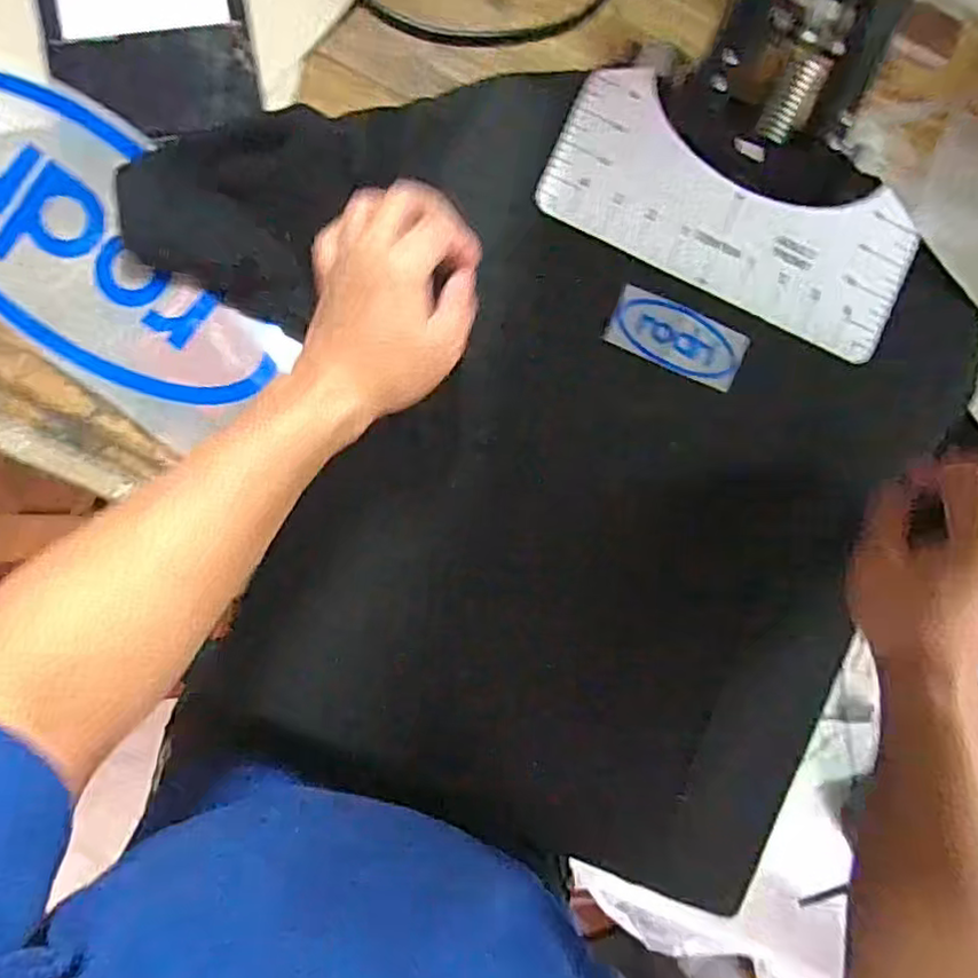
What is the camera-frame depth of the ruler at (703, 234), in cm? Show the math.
Opposite edges: (562, 127), (899, 292)
Actual size parallel to the image plane ≈ 25.7 cm
Size in pixels = √((899 - 562)² + (292 - 127)²) = 375 px
Focal length ≈ 710 px
Distance = focal length × actual size / size in pixels = 710 × 25.7 / 375 = 48.7 cm
